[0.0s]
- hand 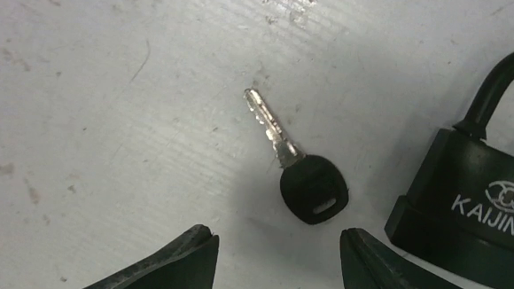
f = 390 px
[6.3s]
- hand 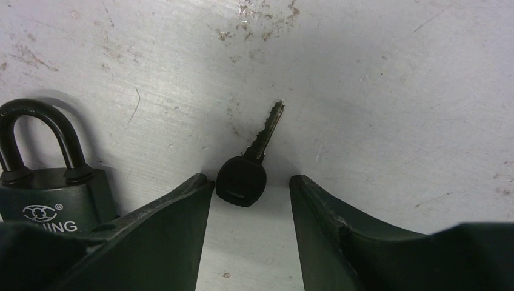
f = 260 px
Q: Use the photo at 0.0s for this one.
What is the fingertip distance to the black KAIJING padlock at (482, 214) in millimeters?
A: 75
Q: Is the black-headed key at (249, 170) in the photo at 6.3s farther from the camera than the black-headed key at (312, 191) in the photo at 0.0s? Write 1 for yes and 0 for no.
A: 0
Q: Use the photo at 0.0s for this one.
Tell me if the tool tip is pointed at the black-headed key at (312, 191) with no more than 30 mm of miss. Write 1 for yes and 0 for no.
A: 1
